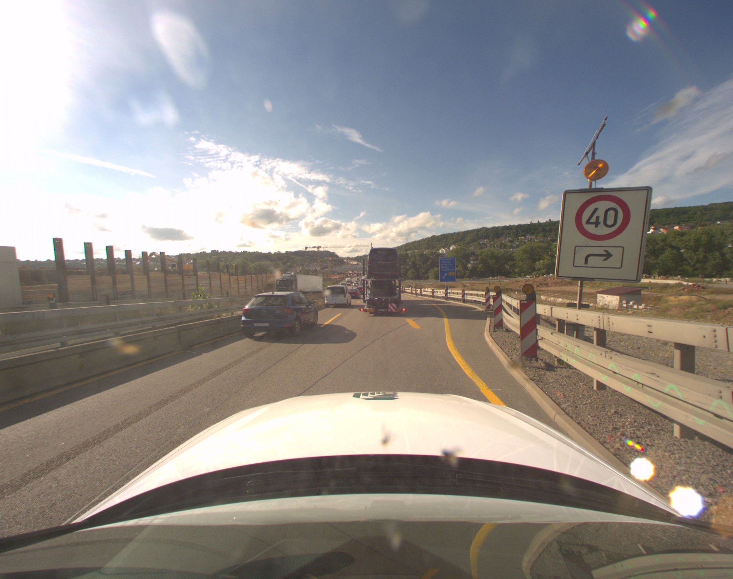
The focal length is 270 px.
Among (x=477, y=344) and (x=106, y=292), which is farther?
(x=106, y=292)

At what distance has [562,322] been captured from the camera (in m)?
16.2

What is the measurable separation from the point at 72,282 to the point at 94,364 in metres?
25.4

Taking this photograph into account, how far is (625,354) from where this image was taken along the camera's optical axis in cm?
591

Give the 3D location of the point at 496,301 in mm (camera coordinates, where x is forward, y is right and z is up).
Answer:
(9226, 4189, -450)

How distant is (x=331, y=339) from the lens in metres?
8.09

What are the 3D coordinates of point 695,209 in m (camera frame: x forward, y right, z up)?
(4.35, 5.14, 1.22)

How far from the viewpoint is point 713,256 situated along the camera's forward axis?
4.12 meters

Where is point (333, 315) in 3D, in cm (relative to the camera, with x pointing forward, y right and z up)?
(1534, -214, -153)

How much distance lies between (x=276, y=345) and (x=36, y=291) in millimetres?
25420

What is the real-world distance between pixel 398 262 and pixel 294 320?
844cm

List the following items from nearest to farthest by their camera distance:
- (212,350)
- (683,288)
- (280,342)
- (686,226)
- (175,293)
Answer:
(686,226) < (212,350) < (280,342) < (175,293) < (683,288)

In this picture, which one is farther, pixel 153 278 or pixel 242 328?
pixel 153 278

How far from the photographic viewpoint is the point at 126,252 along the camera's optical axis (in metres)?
27.1

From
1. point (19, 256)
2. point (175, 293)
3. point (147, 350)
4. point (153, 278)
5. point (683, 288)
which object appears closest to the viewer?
point (147, 350)

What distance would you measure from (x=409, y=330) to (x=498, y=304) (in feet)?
10.2

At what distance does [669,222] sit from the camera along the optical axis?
4.47 m

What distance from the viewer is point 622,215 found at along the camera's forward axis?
189 inches

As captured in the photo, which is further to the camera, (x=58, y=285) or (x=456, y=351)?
(x=58, y=285)

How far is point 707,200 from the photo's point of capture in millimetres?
4166

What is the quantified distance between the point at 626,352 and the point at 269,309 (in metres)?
8.87

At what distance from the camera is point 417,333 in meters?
8.94

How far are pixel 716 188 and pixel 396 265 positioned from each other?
1194 centimetres
